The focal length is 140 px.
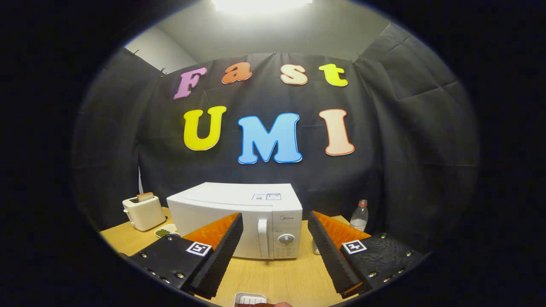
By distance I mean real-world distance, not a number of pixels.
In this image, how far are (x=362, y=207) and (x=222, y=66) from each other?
1337 mm

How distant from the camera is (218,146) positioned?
768 millimetres

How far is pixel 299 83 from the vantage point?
78.1 cm

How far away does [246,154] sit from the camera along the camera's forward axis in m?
0.76

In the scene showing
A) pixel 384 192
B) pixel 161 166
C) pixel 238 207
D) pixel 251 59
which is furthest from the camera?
pixel 251 59

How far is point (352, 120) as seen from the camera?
0.70m

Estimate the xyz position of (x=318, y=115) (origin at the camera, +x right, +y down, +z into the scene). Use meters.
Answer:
(0.234, -0.283, 0.737)

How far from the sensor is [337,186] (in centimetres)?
66.3

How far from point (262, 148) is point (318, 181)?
0.36 metres

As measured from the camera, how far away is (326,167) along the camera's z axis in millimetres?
691

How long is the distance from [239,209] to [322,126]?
638mm

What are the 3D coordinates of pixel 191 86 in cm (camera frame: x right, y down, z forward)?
(-67.3, -65.0, 79.7)

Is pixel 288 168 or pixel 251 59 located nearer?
pixel 288 168

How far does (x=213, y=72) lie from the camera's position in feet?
2.66

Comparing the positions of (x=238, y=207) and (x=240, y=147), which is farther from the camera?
(x=240, y=147)

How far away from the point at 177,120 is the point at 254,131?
0.59 meters

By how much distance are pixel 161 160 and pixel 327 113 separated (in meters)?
1.14

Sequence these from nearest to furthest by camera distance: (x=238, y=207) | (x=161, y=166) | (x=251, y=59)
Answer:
(x=238, y=207)
(x=161, y=166)
(x=251, y=59)

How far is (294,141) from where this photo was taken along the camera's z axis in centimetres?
73.6

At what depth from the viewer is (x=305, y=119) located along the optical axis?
744 mm

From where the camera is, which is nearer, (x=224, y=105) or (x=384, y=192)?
(x=384, y=192)

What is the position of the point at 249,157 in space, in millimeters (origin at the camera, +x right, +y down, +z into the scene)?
(-150, -7, 754)

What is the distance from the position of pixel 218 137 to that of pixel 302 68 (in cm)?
80.8
